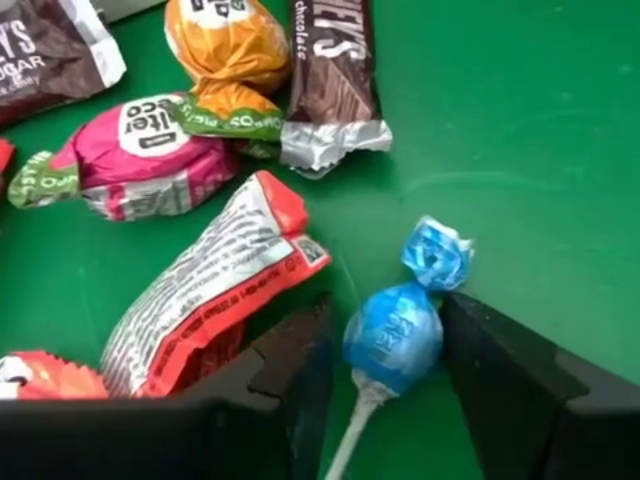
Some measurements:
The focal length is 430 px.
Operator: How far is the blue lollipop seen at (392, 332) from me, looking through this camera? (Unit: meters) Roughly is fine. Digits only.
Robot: 0.10
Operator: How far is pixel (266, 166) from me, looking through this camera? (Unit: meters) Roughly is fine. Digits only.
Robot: 0.13
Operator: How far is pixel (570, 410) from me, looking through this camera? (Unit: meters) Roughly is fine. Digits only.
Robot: 0.06
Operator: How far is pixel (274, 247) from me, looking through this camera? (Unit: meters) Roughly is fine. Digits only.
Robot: 0.10
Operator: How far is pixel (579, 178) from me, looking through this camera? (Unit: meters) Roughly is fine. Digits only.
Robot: 0.11
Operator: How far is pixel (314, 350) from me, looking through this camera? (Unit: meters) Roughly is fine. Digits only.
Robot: 0.08
